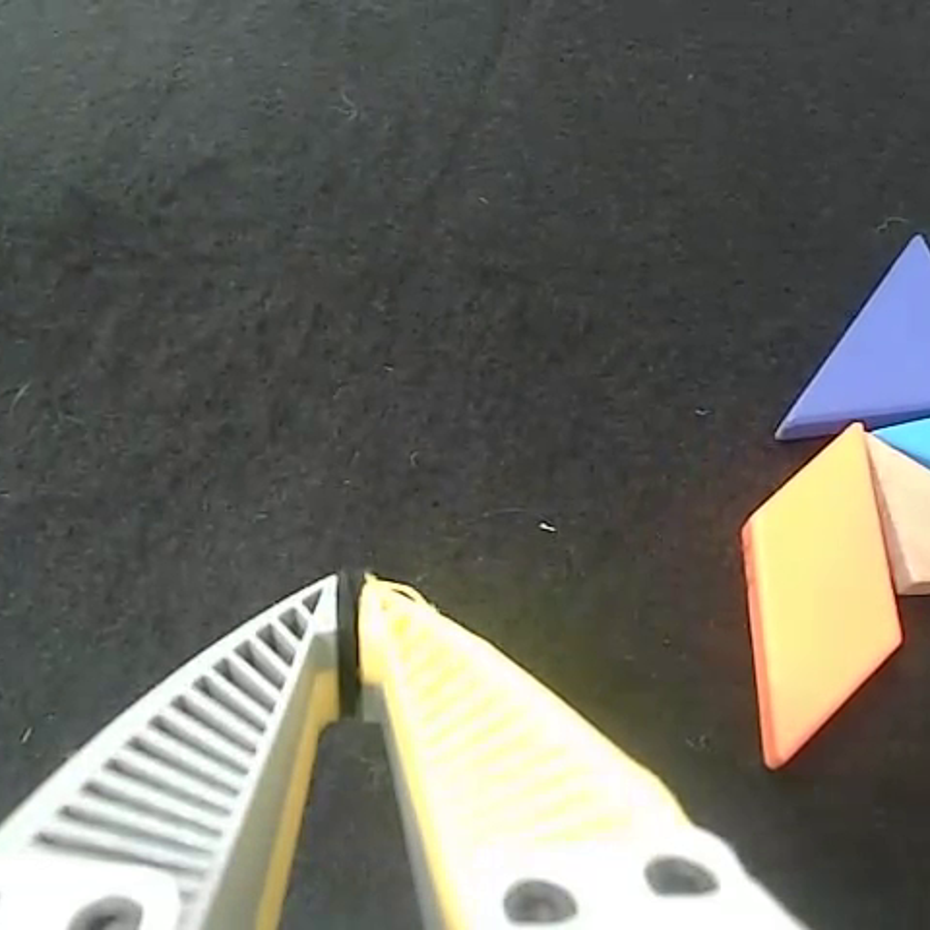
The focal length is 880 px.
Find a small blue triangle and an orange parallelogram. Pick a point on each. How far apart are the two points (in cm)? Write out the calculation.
Small blue triangle: at (907, 359), depth ≈ 18.9 cm
Orange parallelogram: at (826, 624), depth ≈ 16.2 cm
Difference across the image ≈ 6.0 cm
Depth difference = 18.9 - 16.2 = 2.7 cm
Distance = sqrt(difference across the image^2 + depth difference^2) = sqrt(6.0^2 + 2.7^2) = 6.6 cm
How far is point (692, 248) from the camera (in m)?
0.218
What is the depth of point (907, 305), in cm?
19.6
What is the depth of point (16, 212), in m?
0.243
